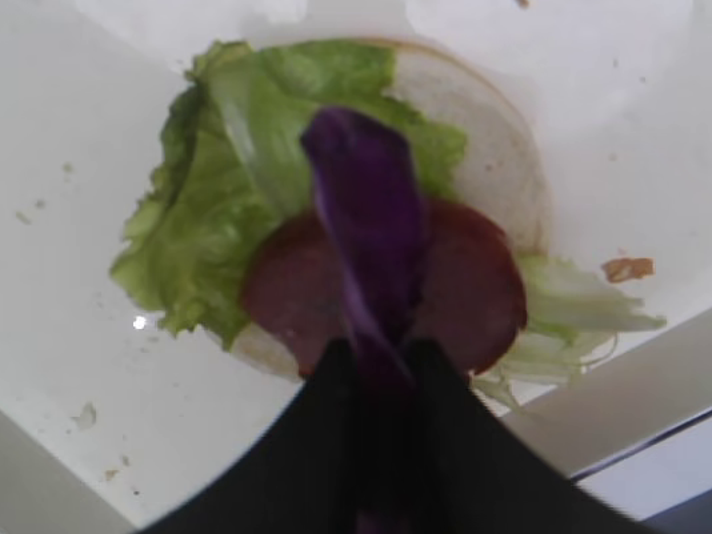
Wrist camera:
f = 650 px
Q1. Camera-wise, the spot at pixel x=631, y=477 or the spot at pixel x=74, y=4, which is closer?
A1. the spot at pixel x=74, y=4

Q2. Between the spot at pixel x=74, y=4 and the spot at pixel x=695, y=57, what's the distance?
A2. 14.1cm

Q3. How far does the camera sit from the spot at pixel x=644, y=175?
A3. 16.3cm

